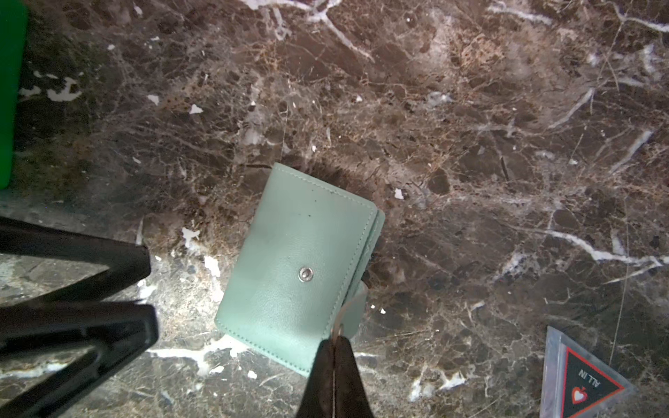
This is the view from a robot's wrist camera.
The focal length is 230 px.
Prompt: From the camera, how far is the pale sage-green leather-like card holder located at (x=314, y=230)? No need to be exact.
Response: about 6 inches

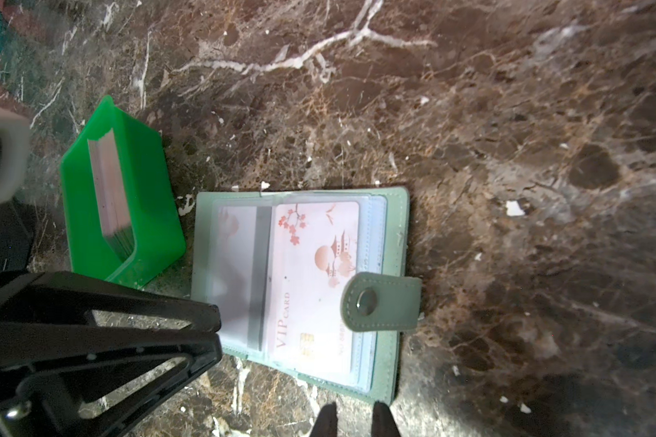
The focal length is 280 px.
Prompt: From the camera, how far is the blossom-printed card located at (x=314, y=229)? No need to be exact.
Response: about 6 inches

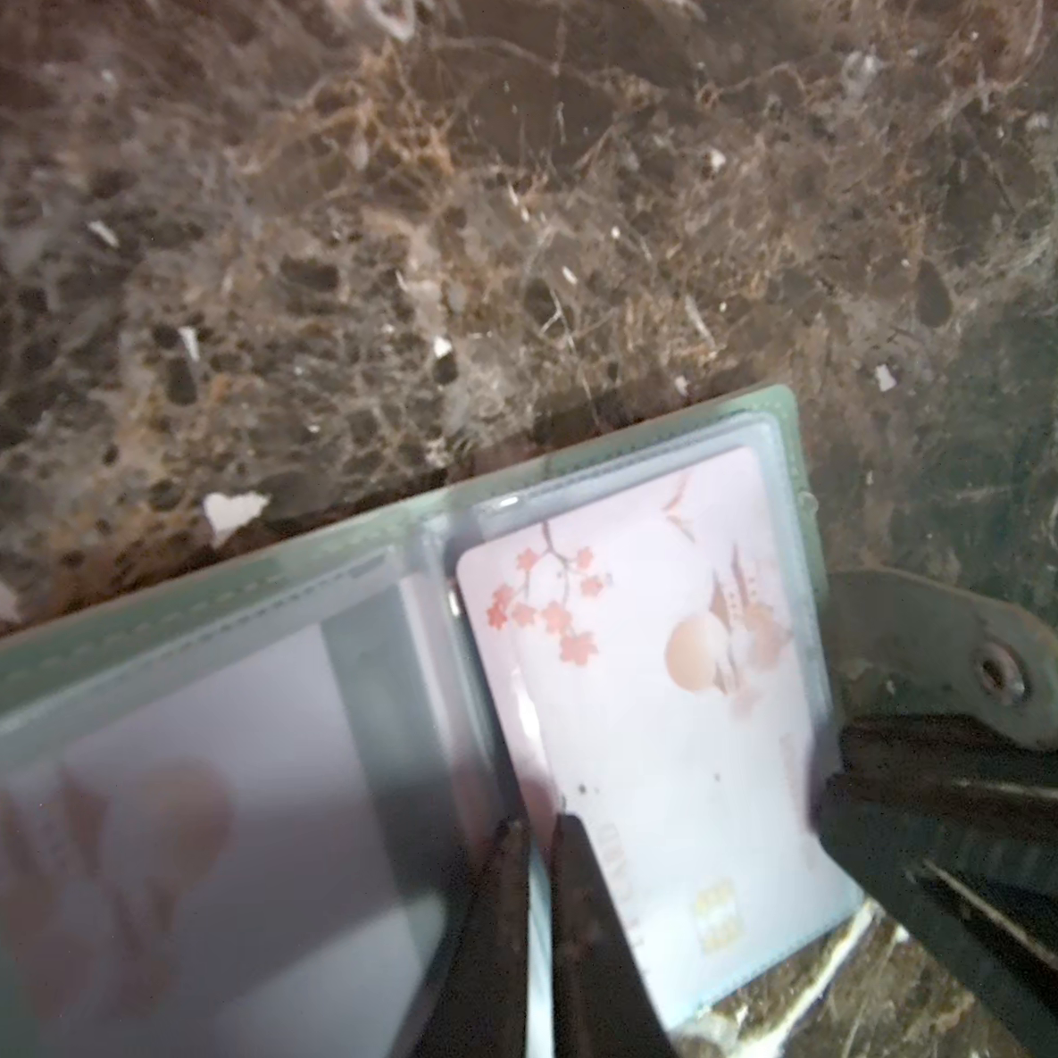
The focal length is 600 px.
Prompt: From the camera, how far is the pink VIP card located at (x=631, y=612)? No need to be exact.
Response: about 4 inches

